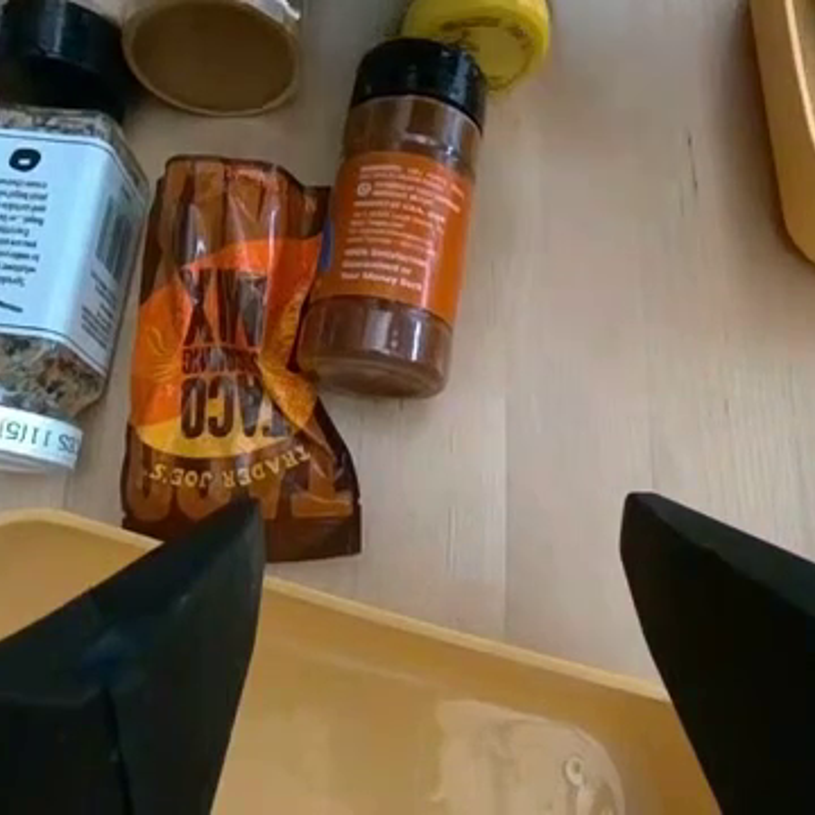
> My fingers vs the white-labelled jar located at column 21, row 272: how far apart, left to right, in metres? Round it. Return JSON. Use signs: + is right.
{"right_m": -0.11}
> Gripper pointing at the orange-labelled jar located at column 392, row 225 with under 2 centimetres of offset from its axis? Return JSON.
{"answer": false}
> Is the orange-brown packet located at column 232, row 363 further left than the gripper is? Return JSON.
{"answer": true}
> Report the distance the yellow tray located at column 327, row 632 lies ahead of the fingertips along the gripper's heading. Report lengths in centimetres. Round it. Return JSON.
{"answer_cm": 9}
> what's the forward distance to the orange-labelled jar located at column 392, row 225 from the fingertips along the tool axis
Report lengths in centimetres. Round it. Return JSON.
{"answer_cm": 12}
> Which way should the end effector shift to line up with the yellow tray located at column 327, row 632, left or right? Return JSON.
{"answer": "left"}
